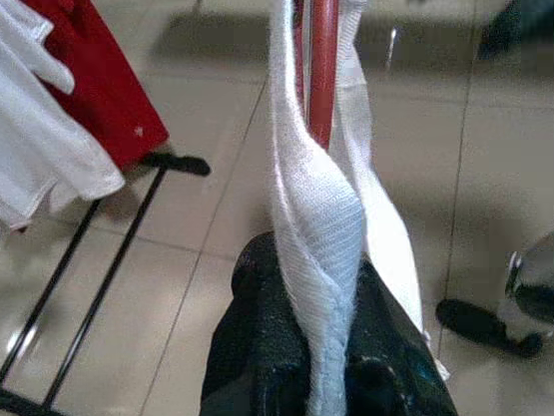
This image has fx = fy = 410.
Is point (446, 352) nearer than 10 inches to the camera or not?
no
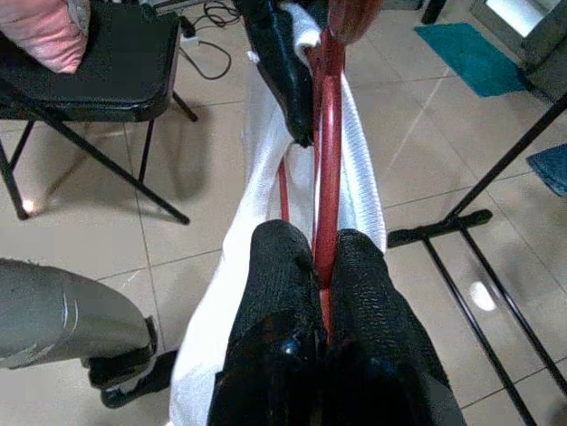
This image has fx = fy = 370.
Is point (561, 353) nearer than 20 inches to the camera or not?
no
